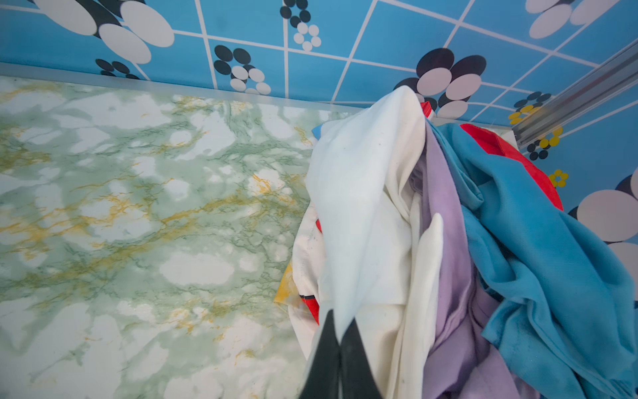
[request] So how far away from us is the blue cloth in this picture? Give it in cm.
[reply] 15.3 cm
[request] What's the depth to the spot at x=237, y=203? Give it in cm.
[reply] 31.1 cm
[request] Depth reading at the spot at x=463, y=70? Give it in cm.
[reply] 35.5 cm
